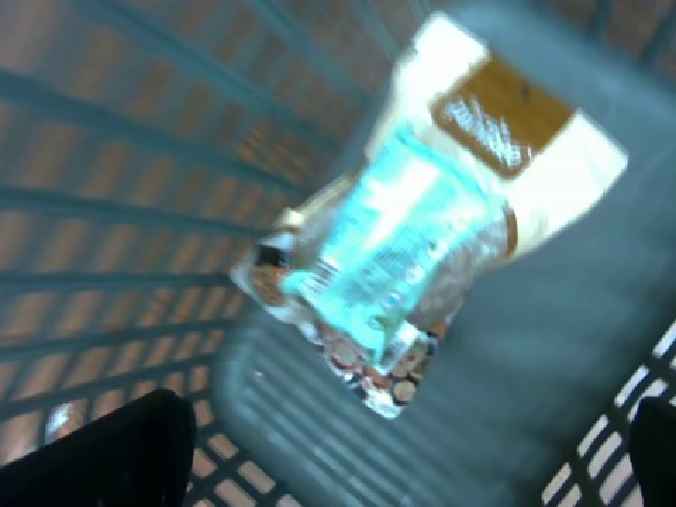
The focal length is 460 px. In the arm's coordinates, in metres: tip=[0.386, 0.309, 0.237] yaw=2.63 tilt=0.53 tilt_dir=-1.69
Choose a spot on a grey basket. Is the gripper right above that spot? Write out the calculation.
Grey basket: at (159, 114)
Going straight down, the gripper lands at: (474, 314)
Error right in the picture ~ -0.115 m
Error up in the picture ~ 0.090 m
Picture right, in the arm's axes = (cos(yaw), sin(yaw)) = (cos(2.63), sin(2.63)) = (-0.872, 0.490)
Picture up, in the arm's axes = (-sin(yaw), cos(yaw)) = (-0.490, -0.872)
Move = error right * picture right + error up * picture up = -0.115 * (-0.872, 0.490) + 0.090 * (-0.490, -0.872) = (0.056, -0.135) m
New position = tip + move = (0.386, 0.309) + (0.056, -0.135) = (0.442, 0.174) m
Distance to move = sqrt(0.056**2 + (-0.135)**2) = 0.146 m
Lined up (within 0.02 m)? 0.146 >= 0.02, so no
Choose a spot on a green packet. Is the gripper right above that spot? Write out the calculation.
Green packet: at (420, 206)
Going straight down, the gripper lands at: (474, 314)
Error right in the picture ~ -0.026 m
Error up in the picture ~ 0.065 m
Picture right, in the arm's axes = (cos(yaw), sin(yaw)) = (cos(2.63), sin(2.63)) = (-0.872, 0.490)
Picture up, in the arm's axes = (-sin(yaw), cos(yaw)) = (-0.490, -0.872)
Move = error right * picture right + error up * picture up = -0.026 * (-0.872, 0.490) + 0.065 * (-0.490, -0.872) = (-0.009, -0.069) m
New position = tip + move = (0.386, 0.309) + (-0.009, -0.069) = (0.377, 0.240) m
Distance to move = sqrt((-0.009)**2 + (-0.069)**2) = 0.070 m
Lined up (within 0.02 m)? 0.070 >= 0.02, so no
